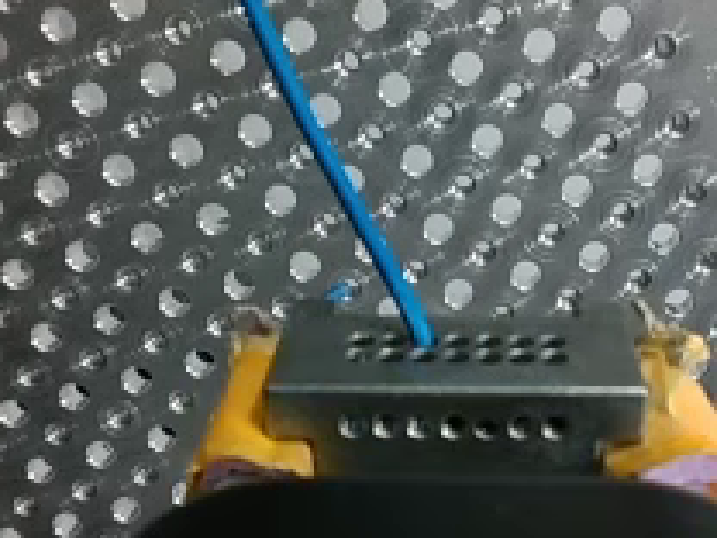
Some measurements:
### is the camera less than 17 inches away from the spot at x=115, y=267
yes

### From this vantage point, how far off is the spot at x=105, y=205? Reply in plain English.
Relative to the camera, the spot at x=105, y=205 sits at a depth of 30.0 centimetres.

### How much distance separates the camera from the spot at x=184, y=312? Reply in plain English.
The range from the camera to the spot at x=184, y=312 is 30.7 centimetres.

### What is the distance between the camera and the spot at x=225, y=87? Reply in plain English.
The distance from the camera to the spot at x=225, y=87 is 28.4 centimetres.

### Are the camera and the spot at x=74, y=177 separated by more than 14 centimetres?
yes

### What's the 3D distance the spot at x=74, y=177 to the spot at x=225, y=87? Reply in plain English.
Going straight from the spot at x=74, y=177 to the spot at x=225, y=87 covers 5.1 centimetres.

